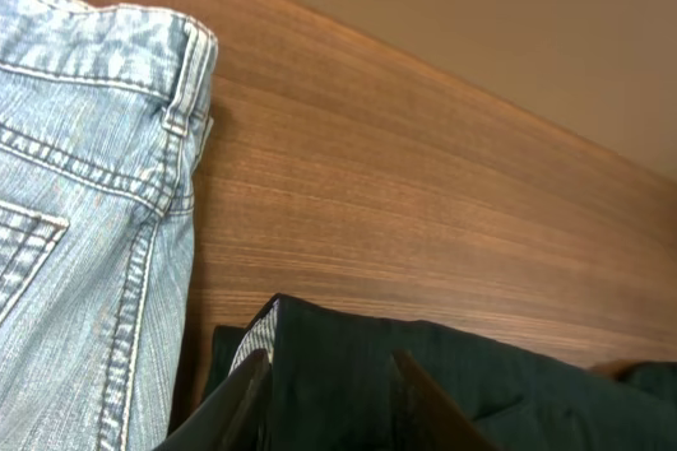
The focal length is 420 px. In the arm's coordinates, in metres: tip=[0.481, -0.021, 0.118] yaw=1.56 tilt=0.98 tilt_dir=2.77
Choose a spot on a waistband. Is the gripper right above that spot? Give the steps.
Waistband: pixel (126, 47)
Where the gripper would land: (205, 389)
Offset right in the picture ≈ -0.064 m
Offset up in the picture ≈ 0.128 m
Picture right, in the arm's axes = (cos(yaw), sin(yaw)) = (cos(1.56), sin(1.56)) = (0.011, 1.000)
Picture up, in the arm's axes = (-sin(yaw), cos(yaw)) = (-1.000, 0.011)
Move = offset right × picture right + offset up × picture up = -0.064 × (0.011, 1.000) + 0.128 × (-1.000, 0.011) = (-0.129, -0.063) m
New position = tip + move = (0.481, -0.021) + (-0.129, -0.063) = (0.352, -0.084) m
Distance to move = √((-0.129)² + (-0.063)²) = 0.144 m
Lined up (within 0.02 m)? 0.144 ≥ 0.02, so no
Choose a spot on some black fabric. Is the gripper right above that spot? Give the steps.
Black fabric: pixel (541, 405)
Where the gripper would land: (205, 389)
Offset right in the picture ≈ 0.214 m
Offset up in the picture ≈ -0.005 m
Picture right, in the arm's axes = (cos(yaw), sin(yaw)) = (cos(1.56), sin(1.56)) = (0.011, 1.000)
Picture up, in the arm's axes = (-sin(yaw), cos(yaw)) = (-1.000, 0.011)
Move = offset right × picture right + offset up × picture up = 0.214 × (0.011, 1.000) + (-0.005) × (-1.000, 0.011) = (0.007, 0.214) m
New position = tip + move = (0.481, -0.021) + (0.007, 0.214) = (0.488, 0.193) m
Distance to move = √(0.007² + 0.214²) = 0.214 m
Lined up (within 0.02 m)? 0.214 ≥ 0.02, so no
